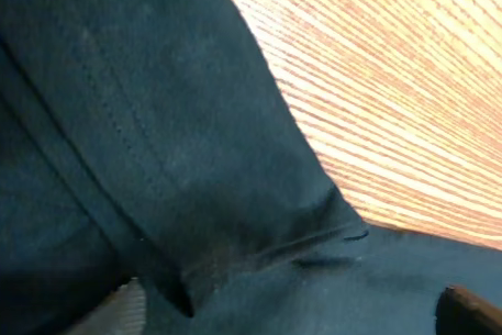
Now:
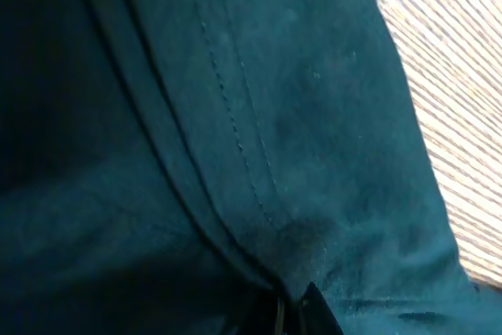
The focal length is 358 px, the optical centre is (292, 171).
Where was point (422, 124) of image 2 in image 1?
[298, 90]
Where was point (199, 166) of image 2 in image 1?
[76, 144]
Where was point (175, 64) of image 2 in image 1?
[35, 53]
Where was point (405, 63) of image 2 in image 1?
[275, 37]
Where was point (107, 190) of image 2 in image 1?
out of view
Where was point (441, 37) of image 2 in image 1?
[308, 11]
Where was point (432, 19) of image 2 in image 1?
out of view
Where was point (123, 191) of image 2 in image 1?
[2, 172]
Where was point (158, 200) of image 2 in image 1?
[40, 177]
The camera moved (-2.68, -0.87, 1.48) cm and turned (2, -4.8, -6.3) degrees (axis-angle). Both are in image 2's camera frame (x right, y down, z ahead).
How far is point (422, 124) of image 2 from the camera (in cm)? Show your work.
In image 1: (298, 90)
Lens distortion: small
With the camera's turn undone = (298, 90) rotated by (-2, 4.8, 6.3) degrees = (336, 105)
Parallax in x = 336 - 422 = -86 px
Pixels from centre = 336 - 292 = 44 px
Depth = (focal length * move right - pixels from centre * move ahead) / parallax = (358 * (-2.68) - 44 * 1.48) / (-86) = (-959.44 - 65.12) / (-86) = -1024.56 / (-86) = 11.9 cm
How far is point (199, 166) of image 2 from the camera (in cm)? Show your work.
In image 1: (76, 144)
Lens distortion: small
With the camera's turn undone = (76, 144) rotated by (-2, 4.8, 6.3) degrees = (119, 137)
Parallax in x = 119 - 199 = -80 px
Pixels from centre = 119 - 292 = -173 px
Depth = (focal length * move right - pixels from centre * move ahead) / parallax = (358 * (-2.68) - (-173) * 1.48) / (-80) = (-959.44 - (-256.04)) / (-80) = -703.4 / (-80) = 8.8 cm
